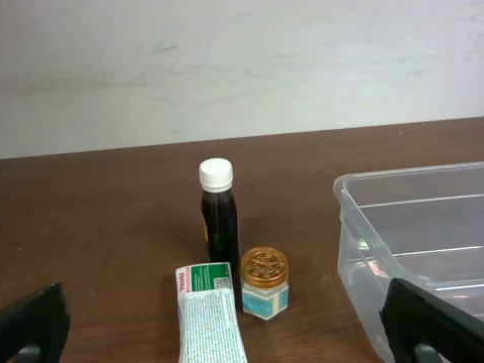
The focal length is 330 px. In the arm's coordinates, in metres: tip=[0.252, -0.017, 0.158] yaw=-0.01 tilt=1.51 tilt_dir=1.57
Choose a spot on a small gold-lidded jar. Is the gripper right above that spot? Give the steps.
Small gold-lidded jar: pixel (264, 263)
Going straight down, the gripper lands: below the image
Offset right in the image ≈ 0.024 m
Offset up in the image ≈ 0.136 m
Image right, in the arm's axes = (cos(yaw), sin(yaw)) = (cos(-0.01), sin(-0.01)) = (1.000, -0.010)
Image up, in the arm's axes = (-sin(yaw), cos(yaw)) = (0.010, 1.000)
Move = offset right × image right + offset up × image up = 0.024 × (1.000, -0.010) + 0.136 × (0.010, 1.000) = (0.025, 0.136) m
Goal = tip + move = (0.252, -0.017) + (0.025, 0.136) = (0.277, 0.119) m
Distance to move = √(0.025² + 0.136²) = 0.138 m
Lined up (within 0.02 m)? 0.138 ≥ 0.02, so no
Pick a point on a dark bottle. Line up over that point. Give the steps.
Dark bottle: pixel (215, 169)
Going straight down, the gripper lands: below the image
Offset right in the image ≈ -0.014 m
Offset up in the image ≈ 0.189 m
Image right, in the arm's axes = (cos(yaw), sin(yaw)) = (cos(-0.01), sin(-0.01)) = (1.000, -0.010)
Image up, in the arm's axes = (-sin(yaw), cos(yaw)) = (0.010, 1.000)
Move = offset right × image right + offset up × image up = -0.014 × (1.000, -0.010) + 0.189 × (0.010, 1.000) = (-0.012, 0.189) m
Goal = tip + move = (0.252, -0.017) + (-0.012, 0.189) = (0.240, 0.172) m
Distance to move = √((-0.012)² + 0.189²) = 0.189 m
Lined up to begin with (within 0.02 m)? 0.189 ≥ 0.02, so no
